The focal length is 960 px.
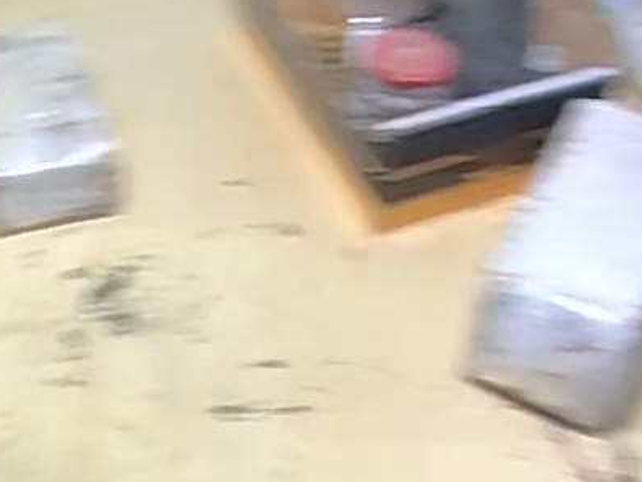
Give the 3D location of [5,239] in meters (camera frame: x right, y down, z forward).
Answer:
(-0.242, -0.001, 0.727)

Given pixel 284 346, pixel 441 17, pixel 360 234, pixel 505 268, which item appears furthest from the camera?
pixel 441 17

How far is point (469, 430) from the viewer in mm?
636

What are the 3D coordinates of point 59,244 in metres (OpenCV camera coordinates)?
(-0.202, 0.002, 0.733)

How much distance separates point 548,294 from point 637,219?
0.083m

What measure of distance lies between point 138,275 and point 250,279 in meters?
0.086

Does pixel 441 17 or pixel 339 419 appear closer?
pixel 339 419

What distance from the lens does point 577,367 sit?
614mm

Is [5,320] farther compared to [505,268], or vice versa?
[5,320]

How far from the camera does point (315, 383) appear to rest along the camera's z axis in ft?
2.183

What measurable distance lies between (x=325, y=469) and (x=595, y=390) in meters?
0.178

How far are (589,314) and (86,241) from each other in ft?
1.241

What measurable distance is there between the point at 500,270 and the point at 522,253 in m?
0.018

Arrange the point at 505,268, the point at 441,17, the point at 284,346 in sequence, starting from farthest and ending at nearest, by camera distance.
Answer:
the point at 441,17 → the point at 284,346 → the point at 505,268

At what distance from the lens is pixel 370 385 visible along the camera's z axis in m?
0.667

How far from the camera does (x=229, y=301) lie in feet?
2.360

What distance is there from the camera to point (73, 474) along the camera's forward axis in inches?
23.73

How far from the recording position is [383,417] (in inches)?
25.27

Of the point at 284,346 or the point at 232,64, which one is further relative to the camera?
the point at 232,64

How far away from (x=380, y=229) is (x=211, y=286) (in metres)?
0.145

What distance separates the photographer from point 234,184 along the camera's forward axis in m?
0.801

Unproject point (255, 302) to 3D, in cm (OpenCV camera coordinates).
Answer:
(-4.9, 4.6, 72.1)

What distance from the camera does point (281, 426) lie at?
2.074 ft
